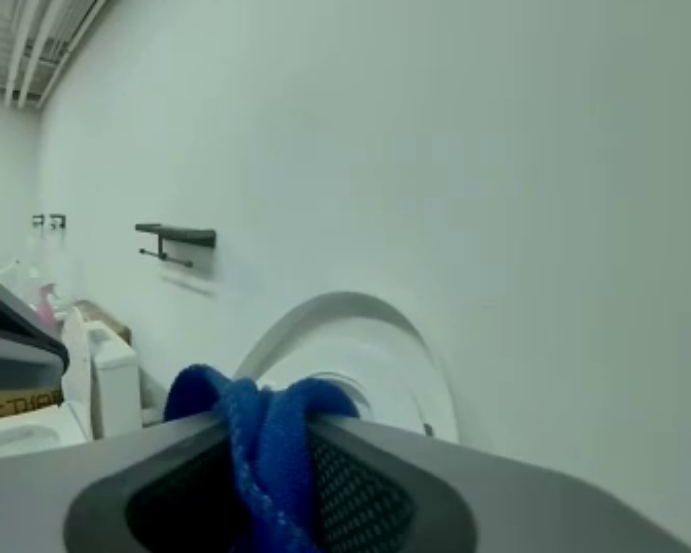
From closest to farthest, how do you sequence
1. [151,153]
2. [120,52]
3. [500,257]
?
[500,257], [151,153], [120,52]

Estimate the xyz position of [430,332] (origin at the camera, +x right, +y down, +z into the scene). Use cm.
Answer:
(13.7, 8.8, 49.9)

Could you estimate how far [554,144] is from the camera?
1.293 ft

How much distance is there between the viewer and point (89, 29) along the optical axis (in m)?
1.474

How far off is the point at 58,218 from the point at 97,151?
0.979 metres

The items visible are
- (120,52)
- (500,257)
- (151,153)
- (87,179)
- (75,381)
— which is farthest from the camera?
(87,179)

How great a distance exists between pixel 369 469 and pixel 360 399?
42.8 cm

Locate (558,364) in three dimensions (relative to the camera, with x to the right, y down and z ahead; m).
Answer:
(0.304, 0.125, 0.410)

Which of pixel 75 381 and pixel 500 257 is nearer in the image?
pixel 500 257

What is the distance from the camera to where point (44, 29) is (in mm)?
1227

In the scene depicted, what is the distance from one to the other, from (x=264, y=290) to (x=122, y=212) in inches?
34.94

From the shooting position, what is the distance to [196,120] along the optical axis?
2.550 ft

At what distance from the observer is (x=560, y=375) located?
408mm

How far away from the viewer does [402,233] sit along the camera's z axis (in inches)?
20.26

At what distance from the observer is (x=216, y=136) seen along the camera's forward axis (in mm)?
731

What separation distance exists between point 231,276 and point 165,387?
56.2cm

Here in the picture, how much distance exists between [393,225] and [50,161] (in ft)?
10.848

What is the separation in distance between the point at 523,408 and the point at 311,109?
0.645 meters

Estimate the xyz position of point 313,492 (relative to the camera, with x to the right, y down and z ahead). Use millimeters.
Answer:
(-8, 70, 89)

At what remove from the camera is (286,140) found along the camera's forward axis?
61.9 centimetres

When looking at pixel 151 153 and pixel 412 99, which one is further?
pixel 151 153

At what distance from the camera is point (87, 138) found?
4.432 ft

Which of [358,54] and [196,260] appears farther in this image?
[196,260]
